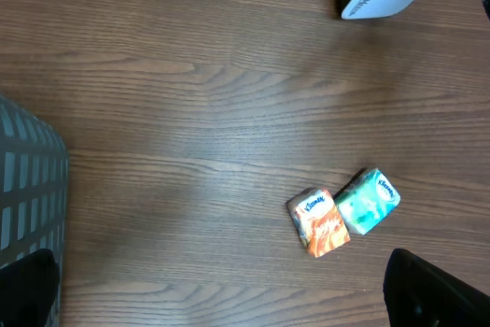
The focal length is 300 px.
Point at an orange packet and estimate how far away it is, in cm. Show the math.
Location: (319, 223)
Edges: (303, 192), (332, 250)
Size in pixels = √((332 - 303)² + (250 - 192)²) = 65 px
Actual size ≈ 7.9 cm
Depth = focal length × actual size / size in pixels = 300 × 7.9 / 65 = 36.5 cm
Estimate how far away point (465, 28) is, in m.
0.430
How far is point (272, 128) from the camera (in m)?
0.403
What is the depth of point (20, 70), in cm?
37.6
